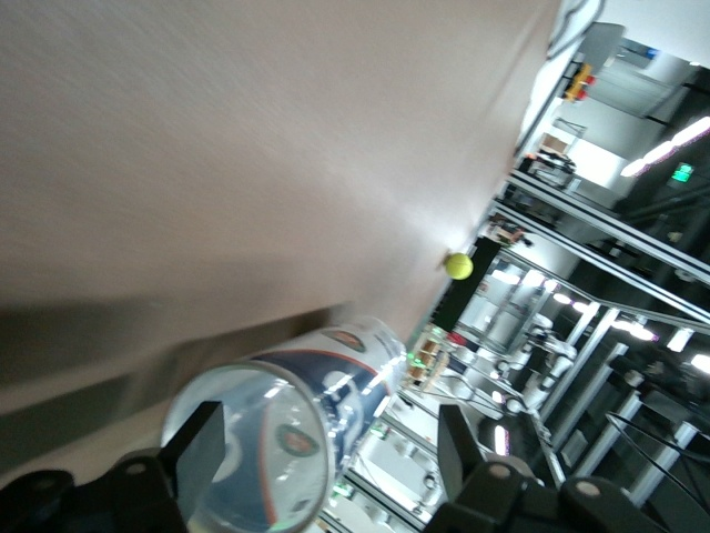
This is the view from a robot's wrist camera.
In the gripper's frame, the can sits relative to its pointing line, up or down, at 0.005 m up.
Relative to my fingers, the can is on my left.
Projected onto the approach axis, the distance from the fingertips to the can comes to 0.019 m.
